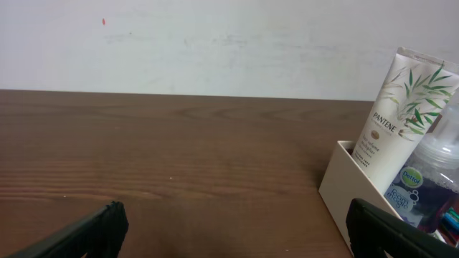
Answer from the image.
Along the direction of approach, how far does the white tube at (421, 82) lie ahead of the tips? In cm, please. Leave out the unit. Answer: 14.0
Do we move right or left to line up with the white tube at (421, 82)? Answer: right
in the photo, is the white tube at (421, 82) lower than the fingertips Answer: no
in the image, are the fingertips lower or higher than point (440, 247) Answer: higher
